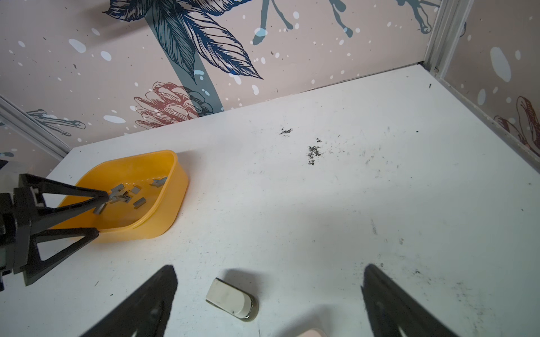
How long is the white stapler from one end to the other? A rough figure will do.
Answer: 66 millimetres.
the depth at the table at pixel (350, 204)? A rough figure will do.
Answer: 290 millimetres.
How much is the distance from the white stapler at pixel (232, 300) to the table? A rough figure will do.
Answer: 203 millimetres.
